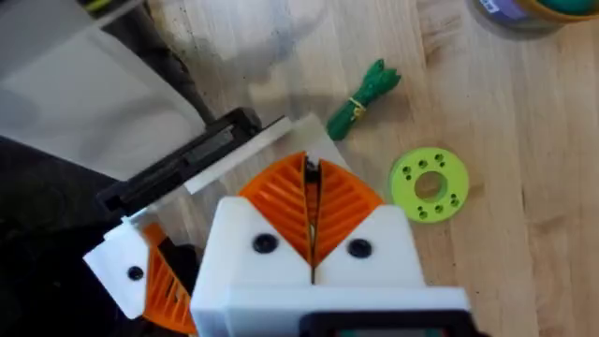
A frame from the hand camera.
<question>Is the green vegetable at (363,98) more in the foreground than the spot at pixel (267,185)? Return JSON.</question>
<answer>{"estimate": false}</answer>
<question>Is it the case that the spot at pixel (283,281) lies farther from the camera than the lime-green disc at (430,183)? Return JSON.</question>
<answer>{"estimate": false}</answer>
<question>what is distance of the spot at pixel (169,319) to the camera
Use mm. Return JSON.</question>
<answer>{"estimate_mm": 232}</answer>
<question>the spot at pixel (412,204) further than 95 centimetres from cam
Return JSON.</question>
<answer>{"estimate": false}</answer>
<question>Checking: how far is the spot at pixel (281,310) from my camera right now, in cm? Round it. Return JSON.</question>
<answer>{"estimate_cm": 11}</answer>
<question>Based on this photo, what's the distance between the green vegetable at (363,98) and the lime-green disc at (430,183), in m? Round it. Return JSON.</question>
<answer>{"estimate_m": 0.13}</answer>
